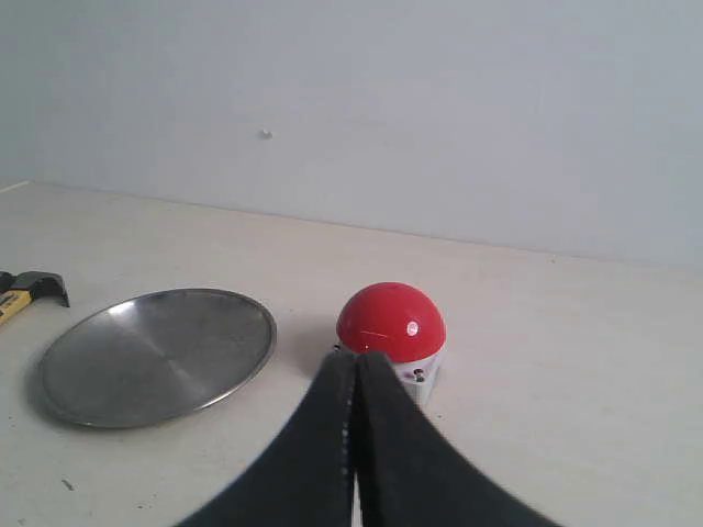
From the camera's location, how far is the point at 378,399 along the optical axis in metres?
0.094

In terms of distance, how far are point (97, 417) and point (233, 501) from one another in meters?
0.414

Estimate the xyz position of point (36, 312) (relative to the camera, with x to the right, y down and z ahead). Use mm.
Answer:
(-333, 73, 580)

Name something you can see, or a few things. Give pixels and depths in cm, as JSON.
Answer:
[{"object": "red button", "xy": [389, 321], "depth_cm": 42.8}, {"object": "plate", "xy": [154, 352], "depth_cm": 50.3}]

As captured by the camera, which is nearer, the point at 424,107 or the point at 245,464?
the point at 245,464

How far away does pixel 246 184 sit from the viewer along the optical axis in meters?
0.823

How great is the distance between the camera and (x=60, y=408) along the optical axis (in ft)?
1.410

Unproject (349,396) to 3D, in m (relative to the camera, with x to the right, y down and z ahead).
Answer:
(0.000, 0.027, 0.095)

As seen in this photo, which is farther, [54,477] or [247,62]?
[247,62]

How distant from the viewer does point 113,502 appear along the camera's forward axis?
0.356m

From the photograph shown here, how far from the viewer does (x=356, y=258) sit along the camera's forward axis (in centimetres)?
68.7

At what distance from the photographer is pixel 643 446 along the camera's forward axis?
39.3 cm

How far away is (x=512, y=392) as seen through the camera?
0.447 m

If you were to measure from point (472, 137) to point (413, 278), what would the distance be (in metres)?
0.189

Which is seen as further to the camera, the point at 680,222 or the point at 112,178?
the point at 112,178

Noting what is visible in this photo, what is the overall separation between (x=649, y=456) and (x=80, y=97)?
0.886m

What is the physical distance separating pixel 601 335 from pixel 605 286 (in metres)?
0.107

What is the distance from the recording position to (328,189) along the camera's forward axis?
77.2 centimetres
